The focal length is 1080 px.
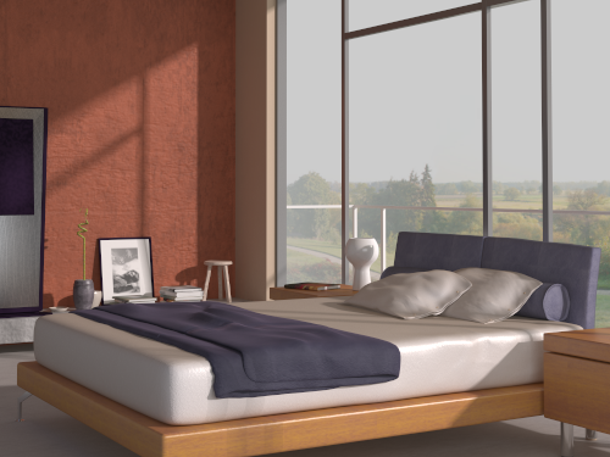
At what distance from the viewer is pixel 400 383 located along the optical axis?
15.6 feet

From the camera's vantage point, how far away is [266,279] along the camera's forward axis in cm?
908

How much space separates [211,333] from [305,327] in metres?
0.51

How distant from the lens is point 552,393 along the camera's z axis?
502cm

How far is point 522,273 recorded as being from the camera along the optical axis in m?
5.85

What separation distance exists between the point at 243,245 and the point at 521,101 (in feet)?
56.0

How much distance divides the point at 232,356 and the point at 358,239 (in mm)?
2772

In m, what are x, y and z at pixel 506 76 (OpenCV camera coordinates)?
(4.75, -3.59, 25.28)

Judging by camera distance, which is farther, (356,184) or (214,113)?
(356,184)

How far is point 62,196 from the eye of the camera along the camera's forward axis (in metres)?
8.76

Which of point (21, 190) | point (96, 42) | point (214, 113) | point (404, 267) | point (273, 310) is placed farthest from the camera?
point (214, 113)

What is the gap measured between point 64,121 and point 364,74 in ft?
57.8

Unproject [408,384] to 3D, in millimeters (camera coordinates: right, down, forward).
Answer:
(449, 676, 4784)

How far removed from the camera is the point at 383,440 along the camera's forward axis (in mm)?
5389

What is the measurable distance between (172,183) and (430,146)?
668 inches

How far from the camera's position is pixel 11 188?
811cm

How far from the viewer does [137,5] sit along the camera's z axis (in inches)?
355

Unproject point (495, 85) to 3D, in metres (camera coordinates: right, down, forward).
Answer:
(4.50, -3.36, 25.32)

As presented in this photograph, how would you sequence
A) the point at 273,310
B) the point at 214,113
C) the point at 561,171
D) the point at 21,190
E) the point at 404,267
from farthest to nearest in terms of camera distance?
the point at 561,171, the point at 214,113, the point at 21,190, the point at 404,267, the point at 273,310

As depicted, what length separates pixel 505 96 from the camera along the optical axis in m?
25.3

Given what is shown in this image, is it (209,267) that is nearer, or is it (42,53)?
(42,53)

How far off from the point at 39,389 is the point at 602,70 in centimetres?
2159

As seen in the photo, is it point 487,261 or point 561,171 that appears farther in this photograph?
point 561,171
